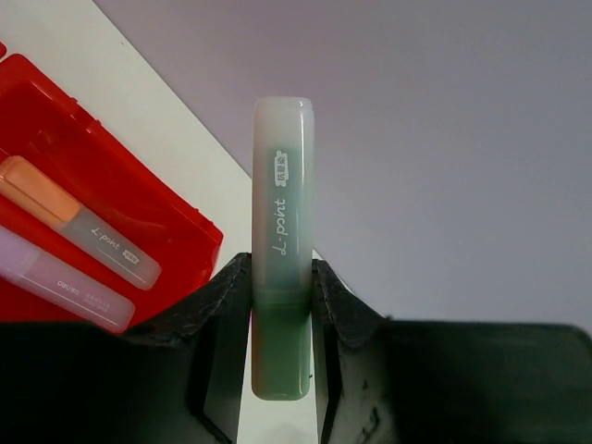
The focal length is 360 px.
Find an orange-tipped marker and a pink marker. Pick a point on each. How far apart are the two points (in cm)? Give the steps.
Orange-tipped marker: at (79, 225), depth ~ 22.5 cm
Pink marker: at (60, 278), depth ~ 21.2 cm
Gap across the image ~ 3.2 cm
Depth gap = 22.5 - 21.2 = 1.3 cm
Total distance = sqrt(gap across the image**2 + depth gap**2) = sqrt(3.2**2 + 1.3**2) = 3.5 cm
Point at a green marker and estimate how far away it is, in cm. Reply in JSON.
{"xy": [282, 251], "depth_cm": 13.0}
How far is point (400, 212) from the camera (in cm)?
37.0
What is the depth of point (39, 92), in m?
0.162
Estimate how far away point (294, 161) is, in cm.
13.1
